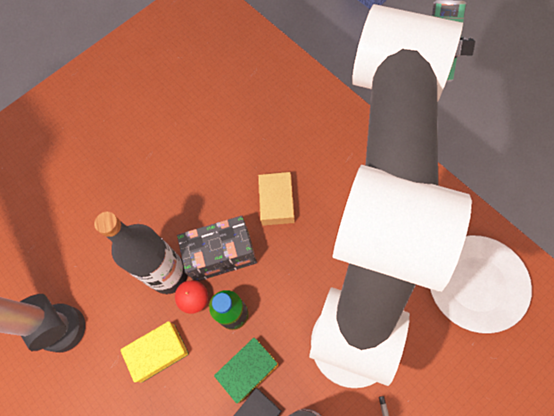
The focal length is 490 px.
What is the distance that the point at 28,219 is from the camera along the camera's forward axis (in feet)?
3.275

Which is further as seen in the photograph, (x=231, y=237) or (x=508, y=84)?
(x=508, y=84)

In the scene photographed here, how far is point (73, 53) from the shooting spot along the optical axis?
6.316ft

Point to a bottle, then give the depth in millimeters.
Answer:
(143, 253), 732 millimeters

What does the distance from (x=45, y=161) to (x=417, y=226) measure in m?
0.858

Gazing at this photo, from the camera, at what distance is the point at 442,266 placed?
47.9 centimetres

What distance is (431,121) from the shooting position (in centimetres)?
56.6

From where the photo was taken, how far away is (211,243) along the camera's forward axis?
86.6 cm

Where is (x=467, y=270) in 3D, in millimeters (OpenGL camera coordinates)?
(346, -114, -889)

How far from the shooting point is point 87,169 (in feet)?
3.379

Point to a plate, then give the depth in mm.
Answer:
(485, 287), 875 mm

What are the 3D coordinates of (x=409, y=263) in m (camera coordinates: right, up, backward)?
(0.133, -0.056, -0.490)

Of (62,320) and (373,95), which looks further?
(62,320)

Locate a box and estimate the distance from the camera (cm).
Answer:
(217, 249), 86.2 cm

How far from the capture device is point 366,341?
0.647 meters

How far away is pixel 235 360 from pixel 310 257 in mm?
232

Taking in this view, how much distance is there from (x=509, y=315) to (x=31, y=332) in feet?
2.622

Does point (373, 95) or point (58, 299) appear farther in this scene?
point (58, 299)

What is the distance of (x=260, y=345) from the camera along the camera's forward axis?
841 mm

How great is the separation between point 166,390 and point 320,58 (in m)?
1.355
